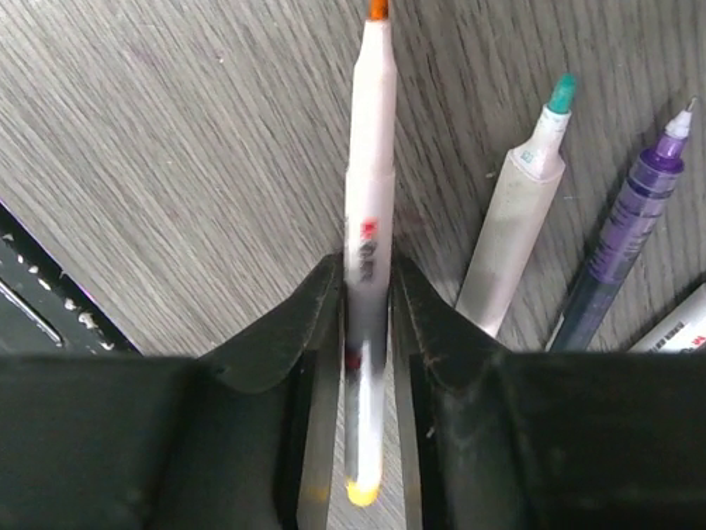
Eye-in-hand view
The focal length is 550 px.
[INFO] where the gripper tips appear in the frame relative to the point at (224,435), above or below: above
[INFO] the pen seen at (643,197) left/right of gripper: right
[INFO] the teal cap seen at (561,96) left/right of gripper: right
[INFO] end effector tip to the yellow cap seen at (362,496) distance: 6.1 cm
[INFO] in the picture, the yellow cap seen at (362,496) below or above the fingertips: below
